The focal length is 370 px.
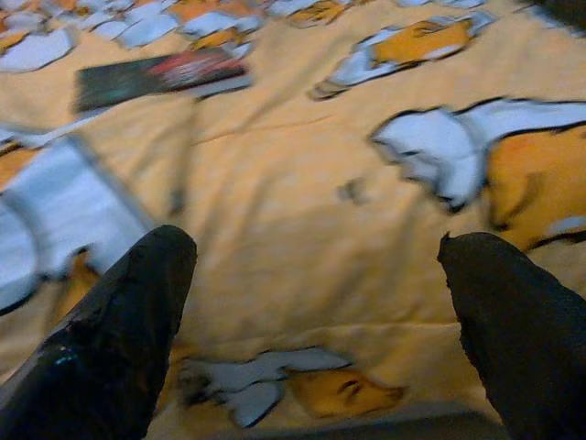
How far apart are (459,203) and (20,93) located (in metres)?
0.468

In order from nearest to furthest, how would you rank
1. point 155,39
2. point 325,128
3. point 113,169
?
point 113,169 < point 325,128 < point 155,39

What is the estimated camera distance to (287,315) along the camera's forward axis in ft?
1.113

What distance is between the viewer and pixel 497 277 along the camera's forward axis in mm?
79

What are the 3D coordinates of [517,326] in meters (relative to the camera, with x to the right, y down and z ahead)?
(0.043, 0.021, 0.072)

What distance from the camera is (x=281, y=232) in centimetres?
31.6

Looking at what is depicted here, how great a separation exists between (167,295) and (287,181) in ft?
0.825

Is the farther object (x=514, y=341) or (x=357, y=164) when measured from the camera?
(x=357, y=164)

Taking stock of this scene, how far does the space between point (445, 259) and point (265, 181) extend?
0.235 m

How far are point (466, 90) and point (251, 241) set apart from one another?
0.863 ft

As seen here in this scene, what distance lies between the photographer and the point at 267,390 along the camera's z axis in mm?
437

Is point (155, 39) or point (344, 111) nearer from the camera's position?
point (344, 111)

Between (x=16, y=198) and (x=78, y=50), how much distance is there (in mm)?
322

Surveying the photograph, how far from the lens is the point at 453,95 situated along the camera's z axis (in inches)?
14.49

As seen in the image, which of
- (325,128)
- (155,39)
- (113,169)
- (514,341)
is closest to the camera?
(514,341)

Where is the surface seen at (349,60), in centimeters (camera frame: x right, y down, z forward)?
(6.6, -18.4, 43.9)

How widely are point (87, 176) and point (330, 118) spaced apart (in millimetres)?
223

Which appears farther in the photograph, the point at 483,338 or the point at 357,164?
the point at 357,164

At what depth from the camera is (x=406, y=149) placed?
1.088 ft

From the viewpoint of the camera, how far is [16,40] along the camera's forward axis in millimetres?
556

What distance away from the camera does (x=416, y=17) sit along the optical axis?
1.702ft

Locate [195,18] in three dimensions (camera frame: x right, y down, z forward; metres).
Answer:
(-0.164, -0.329, 0.618)

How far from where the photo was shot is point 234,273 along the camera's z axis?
0.320 m
